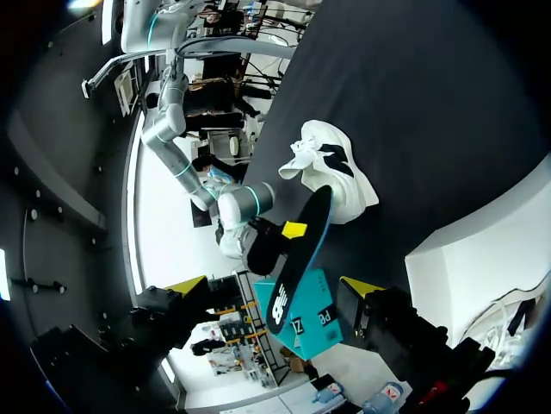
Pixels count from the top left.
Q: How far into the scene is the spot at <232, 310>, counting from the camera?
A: 84.1 inches
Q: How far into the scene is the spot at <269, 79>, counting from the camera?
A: 51.8 inches
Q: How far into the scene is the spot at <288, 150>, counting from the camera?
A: 25.3 inches
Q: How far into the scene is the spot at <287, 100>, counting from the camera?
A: 22.9 inches
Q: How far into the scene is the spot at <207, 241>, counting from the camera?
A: 126.4 inches
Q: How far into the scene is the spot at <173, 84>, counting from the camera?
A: 23.7 inches
